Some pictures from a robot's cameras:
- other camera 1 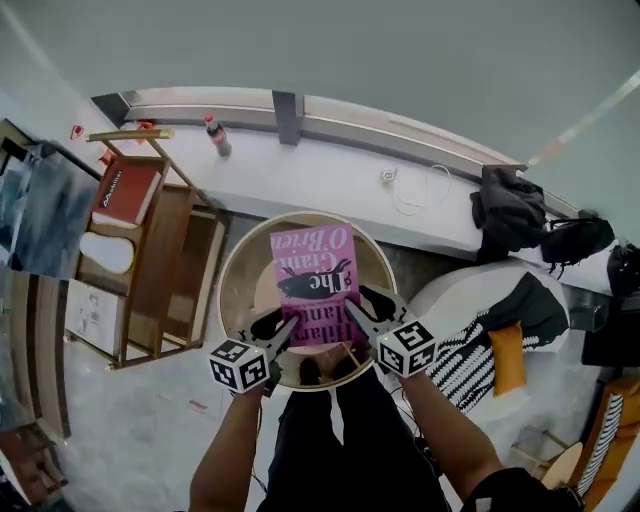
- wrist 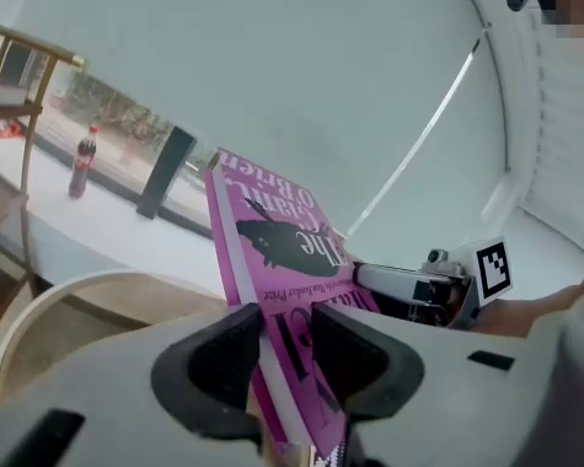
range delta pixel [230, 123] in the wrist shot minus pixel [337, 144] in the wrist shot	-0.15 m
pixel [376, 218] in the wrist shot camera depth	0.94 m
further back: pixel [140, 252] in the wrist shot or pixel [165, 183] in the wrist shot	Pixel [165, 183] in the wrist shot
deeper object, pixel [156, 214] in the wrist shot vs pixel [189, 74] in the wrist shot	Pixel [156, 214] in the wrist shot
